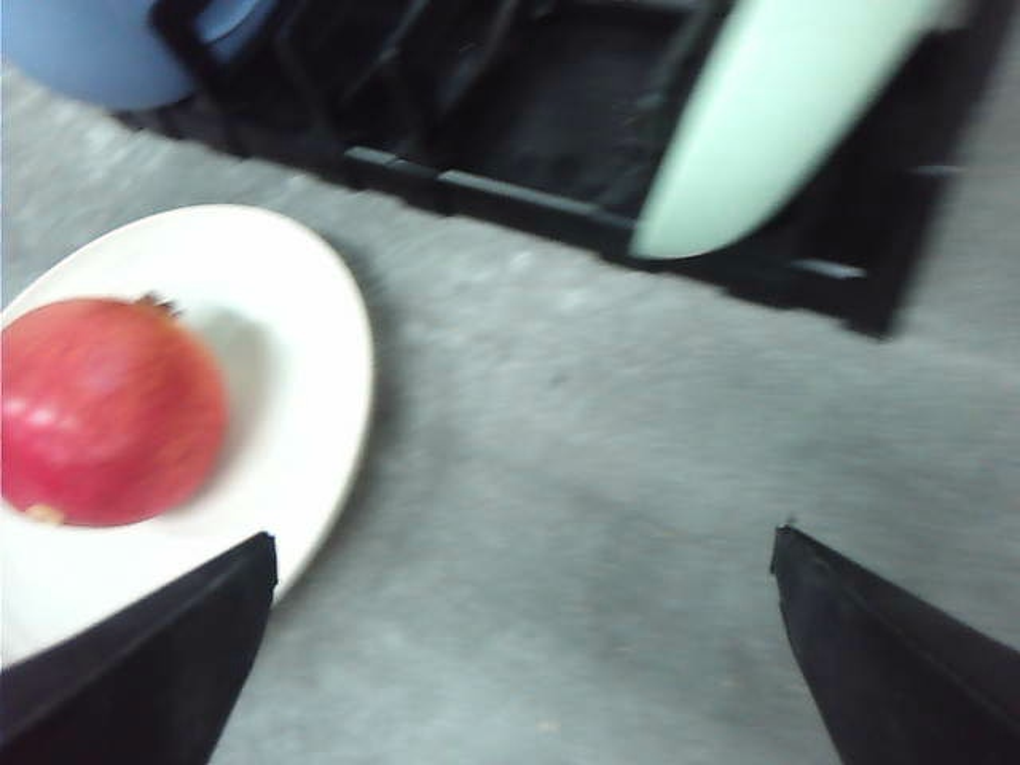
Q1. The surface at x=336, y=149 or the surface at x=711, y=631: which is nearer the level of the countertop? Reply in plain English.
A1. Of the surface at x=336, y=149 and the surface at x=711, y=631, the surface at x=711, y=631 is lower.

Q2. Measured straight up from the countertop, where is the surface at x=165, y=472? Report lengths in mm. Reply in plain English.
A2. Relative to the countertop, the height of the surface at x=165, y=472 is 35 mm.

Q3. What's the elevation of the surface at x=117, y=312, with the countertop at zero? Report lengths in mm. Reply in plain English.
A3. Measured up from the countertop, the surface at x=117, y=312 is at 62 mm.

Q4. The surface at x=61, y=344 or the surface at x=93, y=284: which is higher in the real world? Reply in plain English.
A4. Of the surface at x=61, y=344 and the surface at x=93, y=284, the surface at x=61, y=344 is higher.

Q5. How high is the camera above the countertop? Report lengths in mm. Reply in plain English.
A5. The camera is 225 mm above the countertop.

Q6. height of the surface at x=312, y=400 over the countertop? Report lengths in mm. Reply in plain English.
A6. Measured up from the countertop, the surface at x=312, y=400 is at 0 mm.

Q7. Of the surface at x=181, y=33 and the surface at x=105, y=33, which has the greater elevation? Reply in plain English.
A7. Of the surface at x=181, y=33 and the surface at x=105, y=33, the surface at x=105, y=33 is higher.

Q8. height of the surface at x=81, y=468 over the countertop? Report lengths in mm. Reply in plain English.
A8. Measured up from the countertop, the surface at x=81, y=468 is at 56 mm.

